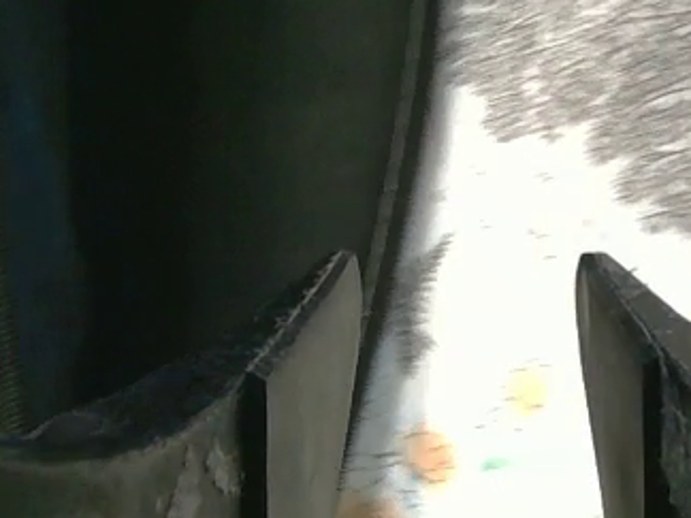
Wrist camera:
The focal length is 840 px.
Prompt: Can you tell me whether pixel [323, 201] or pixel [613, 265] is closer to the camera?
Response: pixel [613, 265]

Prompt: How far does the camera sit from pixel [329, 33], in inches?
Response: 9.3

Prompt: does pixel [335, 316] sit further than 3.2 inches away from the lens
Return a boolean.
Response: true

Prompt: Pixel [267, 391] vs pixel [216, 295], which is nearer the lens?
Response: pixel [267, 391]

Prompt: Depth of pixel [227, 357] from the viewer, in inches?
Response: 4.0

